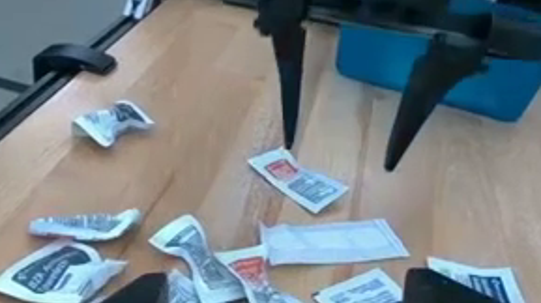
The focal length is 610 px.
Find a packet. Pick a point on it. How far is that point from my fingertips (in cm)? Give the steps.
Where the fingertips would meet: at (287, 290), depth ≈ 10.9 cm
Packet: at (300, 182), depth ≈ 39.7 cm
Ahead = object depth - fingertip depth = 39.7 - 10.9 = 28.8 cm
Right of the fingertips ≈ 3.6 cm
Down from the fingertips ≈ -2.1 cm
Total distance = √(ahead² + right² + down²) = √(28.8² + 3.6² + (-2.1)²) = 29.1 cm
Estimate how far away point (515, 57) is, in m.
0.33
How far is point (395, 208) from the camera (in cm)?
39.2
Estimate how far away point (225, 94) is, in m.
0.49
